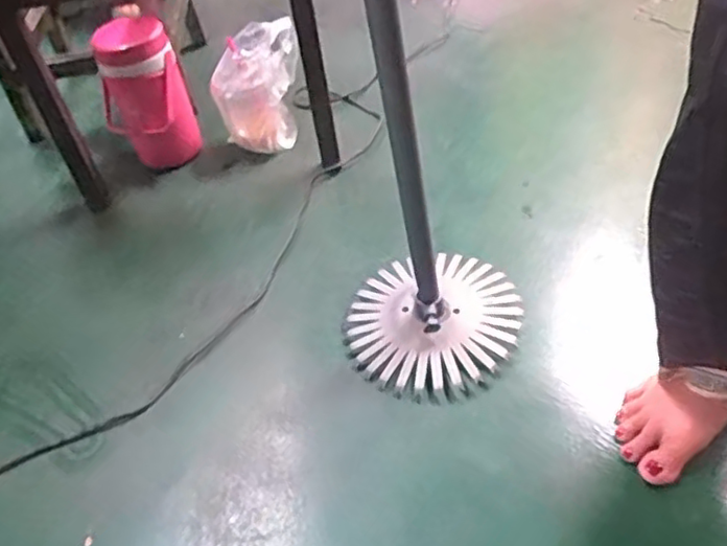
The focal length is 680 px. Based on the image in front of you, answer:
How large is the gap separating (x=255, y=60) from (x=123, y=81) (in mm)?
195

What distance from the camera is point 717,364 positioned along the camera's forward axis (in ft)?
1.933

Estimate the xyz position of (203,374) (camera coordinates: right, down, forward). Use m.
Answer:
(-0.187, 0.119, 0.793)

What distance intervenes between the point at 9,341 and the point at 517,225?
67.8 cm

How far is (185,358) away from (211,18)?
0.960 metres

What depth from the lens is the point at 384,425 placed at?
2.357ft

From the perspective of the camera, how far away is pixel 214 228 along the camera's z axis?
1.013 metres

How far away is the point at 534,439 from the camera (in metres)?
0.680

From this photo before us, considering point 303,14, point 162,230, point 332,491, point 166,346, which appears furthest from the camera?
point 162,230

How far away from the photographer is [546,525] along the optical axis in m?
0.622

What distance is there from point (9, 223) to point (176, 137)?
289 mm

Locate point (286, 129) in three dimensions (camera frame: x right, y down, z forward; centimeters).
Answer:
(-12.8, -24.0, 114.5)

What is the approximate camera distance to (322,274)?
0.914 metres

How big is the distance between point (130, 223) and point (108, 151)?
174 millimetres

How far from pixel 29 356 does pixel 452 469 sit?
532mm

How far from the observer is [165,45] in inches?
40.95

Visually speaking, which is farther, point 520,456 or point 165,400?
point 165,400

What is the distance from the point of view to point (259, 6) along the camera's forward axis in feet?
5.255

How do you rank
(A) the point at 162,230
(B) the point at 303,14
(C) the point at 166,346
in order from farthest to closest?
(A) the point at 162,230 > (B) the point at 303,14 > (C) the point at 166,346

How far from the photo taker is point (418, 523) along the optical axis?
0.639m

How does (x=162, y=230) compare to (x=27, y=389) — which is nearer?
(x=27, y=389)

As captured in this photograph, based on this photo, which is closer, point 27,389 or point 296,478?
point 296,478

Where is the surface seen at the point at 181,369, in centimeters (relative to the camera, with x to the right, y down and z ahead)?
(-21.4, 11.4, 79.7)
